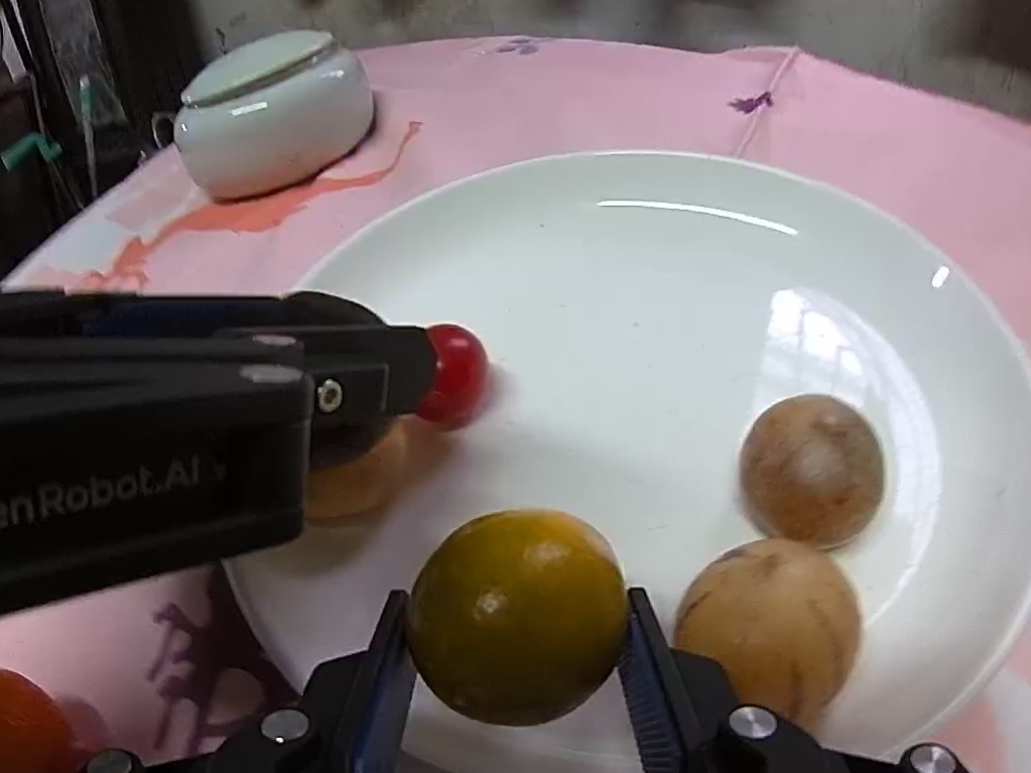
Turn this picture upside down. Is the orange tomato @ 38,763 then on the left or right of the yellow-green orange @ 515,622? Right.
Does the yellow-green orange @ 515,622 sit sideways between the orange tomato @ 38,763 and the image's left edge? No.
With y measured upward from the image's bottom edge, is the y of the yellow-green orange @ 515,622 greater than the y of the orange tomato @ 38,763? Yes.
